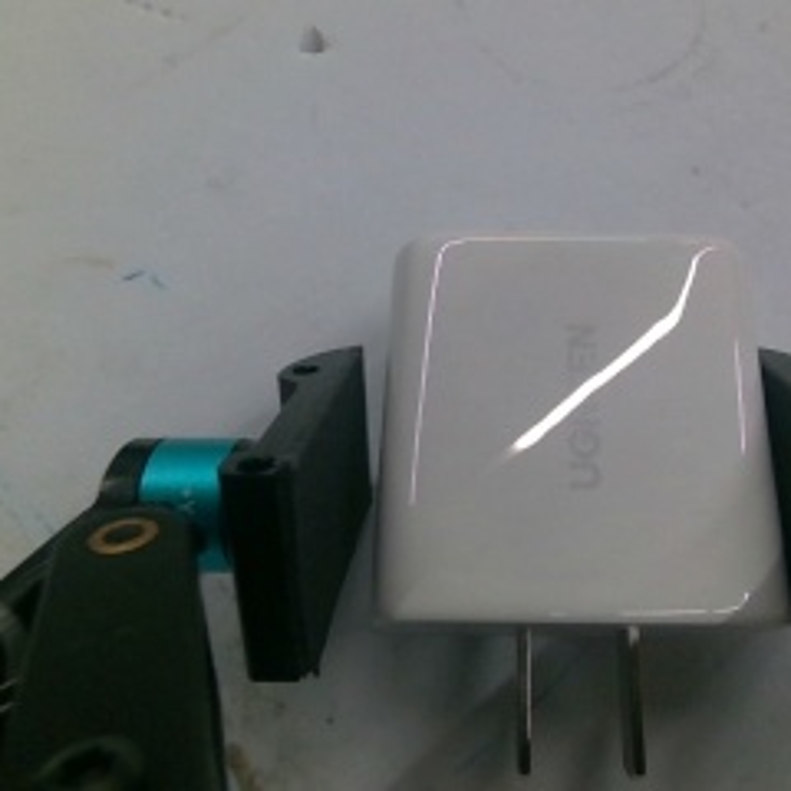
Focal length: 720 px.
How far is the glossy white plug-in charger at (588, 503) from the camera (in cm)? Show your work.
Real span: about 4.2 cm
Edge pixels: (381, 499), (777, 508)
Span in the image = sqrt((777 - 381)^2 + (508 - 499)^2) = 396 px
Distance = focal length * real span / span in the image = 720 * 4.2 / 396 = 7.6 cm
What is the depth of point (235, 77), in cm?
13.4
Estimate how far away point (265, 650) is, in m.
0.071
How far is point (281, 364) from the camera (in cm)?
11.2
